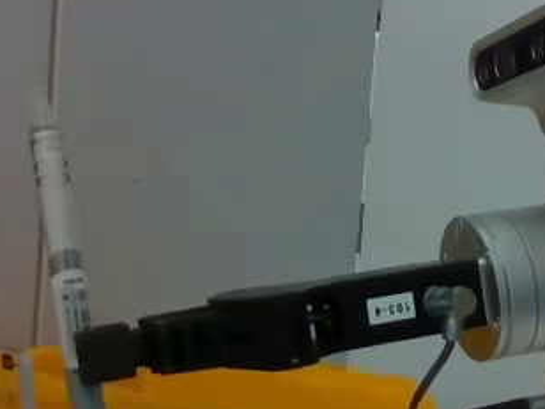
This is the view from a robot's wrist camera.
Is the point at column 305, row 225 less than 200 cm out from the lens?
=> Yep
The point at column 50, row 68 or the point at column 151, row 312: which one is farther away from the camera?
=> point at column 151, row 312
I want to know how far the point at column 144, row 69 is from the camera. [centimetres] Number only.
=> 66.2
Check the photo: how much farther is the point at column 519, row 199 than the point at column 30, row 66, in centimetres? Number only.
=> 33.3
